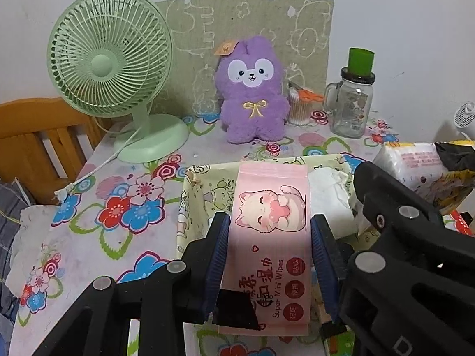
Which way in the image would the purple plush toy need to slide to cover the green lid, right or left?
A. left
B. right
B.
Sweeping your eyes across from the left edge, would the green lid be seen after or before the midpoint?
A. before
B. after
B.
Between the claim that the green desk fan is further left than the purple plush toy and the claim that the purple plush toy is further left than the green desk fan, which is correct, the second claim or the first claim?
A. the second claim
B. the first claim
B.
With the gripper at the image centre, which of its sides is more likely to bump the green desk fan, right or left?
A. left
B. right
A.
